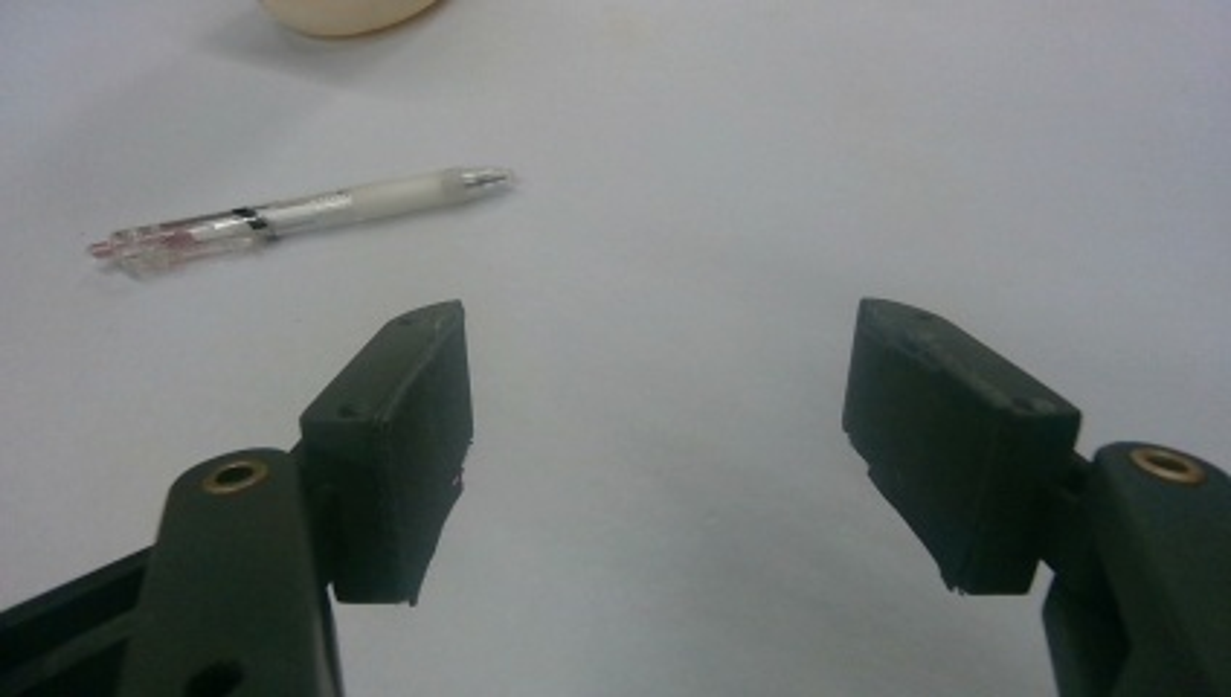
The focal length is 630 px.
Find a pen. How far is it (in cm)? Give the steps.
Position in the image: (297, 219)
Endpoints: (99, 259), (511, 176)
Size in pixels = √((511 − 99)² + (259 − 176)²) = 420 px
Physical size ≈ 14.8 cm
Depth = focal length × physical size / size in pixels = 630 × 14.8 / 420 = 22.2 cm
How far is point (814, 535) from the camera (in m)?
0.144
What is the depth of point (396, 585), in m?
0.073
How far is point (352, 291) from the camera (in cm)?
20.1
